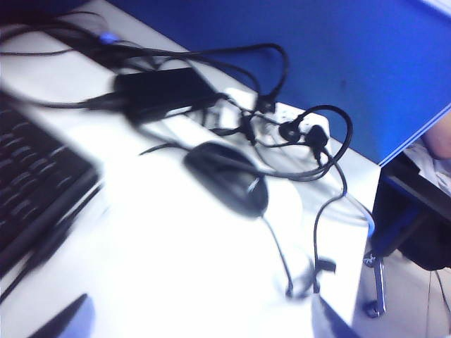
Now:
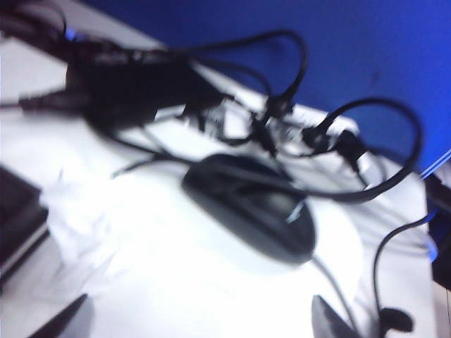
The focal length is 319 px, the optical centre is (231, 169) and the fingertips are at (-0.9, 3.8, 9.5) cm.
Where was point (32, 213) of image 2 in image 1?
[90, 175]
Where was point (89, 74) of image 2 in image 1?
[127, 82]
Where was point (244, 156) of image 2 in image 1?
[227, 146]
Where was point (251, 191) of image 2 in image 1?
[224, 170]
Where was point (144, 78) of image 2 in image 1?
[162, 84]
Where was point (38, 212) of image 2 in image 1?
[93, 176]
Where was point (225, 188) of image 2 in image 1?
[209, 167]
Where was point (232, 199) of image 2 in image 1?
[212, 174]
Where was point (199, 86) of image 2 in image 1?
[201, 89]
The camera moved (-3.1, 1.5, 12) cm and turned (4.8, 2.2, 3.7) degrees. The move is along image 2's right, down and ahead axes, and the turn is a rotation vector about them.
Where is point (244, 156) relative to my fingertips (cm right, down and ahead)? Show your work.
In image 1: (227, 146)
Lens distortion: small
With the camera's turn undone = (227, 146) rotated by (-4.8, -2.2, -3.7) degrees = (214, 173)
Disparity in x = 214 − 244 = -30 px
Pixels from centre = 214 − 231 = -17 px
Depth = (focal length × move right − pixels from centre × move ahead) ÷ disparity = (319 × (-3.1) − (-17) × 12) ÷ (-30) = (-988.9 − (-204)) ÷ (-30) = -784.9 ÷ (-30) = 26.2 cm
Right of the camera = (x − centre x) × depth ÷ focal length = (244 − 231) × 26.2 ÷ 319 = 1.1 cm
Down from the camera = (y − centre y) × depth ÷ focal length = (156 − 169) × 26.2 ÷ 319 = -1.1 cm
From the fingertips = (right, down, depth) − fingertips = (1.1, -1.1, 26.2) − (-0.9, 3.8, 9.5) = (2.0, -4.9, 16.7) cm
Would the fingertips close on that exact spot? no
